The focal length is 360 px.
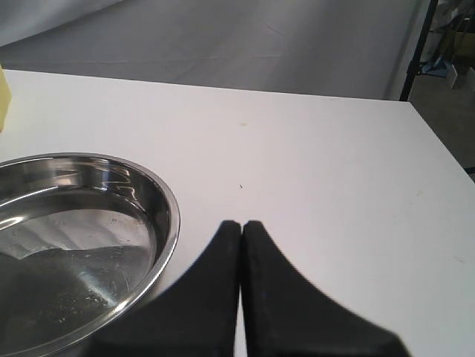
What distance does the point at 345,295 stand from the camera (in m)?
0.319

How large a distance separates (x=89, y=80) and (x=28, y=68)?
564 mm

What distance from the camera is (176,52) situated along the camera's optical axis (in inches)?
41.37

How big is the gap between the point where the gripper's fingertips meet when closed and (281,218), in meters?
0.279

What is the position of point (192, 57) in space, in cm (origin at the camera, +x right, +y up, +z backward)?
(-12.7, 30.7, -105.7)

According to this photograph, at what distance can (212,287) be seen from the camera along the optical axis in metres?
0.075

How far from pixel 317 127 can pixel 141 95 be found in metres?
0.295

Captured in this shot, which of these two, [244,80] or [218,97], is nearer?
[218,97]

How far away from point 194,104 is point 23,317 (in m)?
0.409

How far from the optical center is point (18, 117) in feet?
1.713

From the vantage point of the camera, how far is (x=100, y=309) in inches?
11.14

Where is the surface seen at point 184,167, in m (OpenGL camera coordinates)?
(-0.066, -0.004, -0.460)

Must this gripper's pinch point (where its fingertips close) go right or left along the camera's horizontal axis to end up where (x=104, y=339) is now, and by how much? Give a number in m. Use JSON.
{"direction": "left", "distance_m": 0.020}

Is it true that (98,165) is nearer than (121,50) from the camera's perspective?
Yes

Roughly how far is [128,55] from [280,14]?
17.48 inches

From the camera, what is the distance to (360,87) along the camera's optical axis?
107.2 cm

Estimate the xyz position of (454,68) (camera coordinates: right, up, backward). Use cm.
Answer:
(148.0, 64.3, -250.7)

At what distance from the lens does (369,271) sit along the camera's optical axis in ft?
1.126

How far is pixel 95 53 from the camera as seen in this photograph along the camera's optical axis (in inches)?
41.94

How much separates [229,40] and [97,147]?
65.1cm

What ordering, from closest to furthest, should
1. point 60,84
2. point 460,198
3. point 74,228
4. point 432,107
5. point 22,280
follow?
point 22,280 → point 74,228 → point 460,198 → point 60,84 → point 432,107

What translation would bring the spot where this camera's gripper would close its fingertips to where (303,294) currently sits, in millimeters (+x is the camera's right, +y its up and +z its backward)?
(12, 8, 47)

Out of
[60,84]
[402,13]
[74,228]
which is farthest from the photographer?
[402,13]

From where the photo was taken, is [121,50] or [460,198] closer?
[460,198]

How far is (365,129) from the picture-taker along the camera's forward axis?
0.579 metres

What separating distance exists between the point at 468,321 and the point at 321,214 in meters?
0.159

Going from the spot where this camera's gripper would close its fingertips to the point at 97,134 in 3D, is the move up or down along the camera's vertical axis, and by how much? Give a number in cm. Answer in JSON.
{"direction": "up", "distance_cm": 7.3}
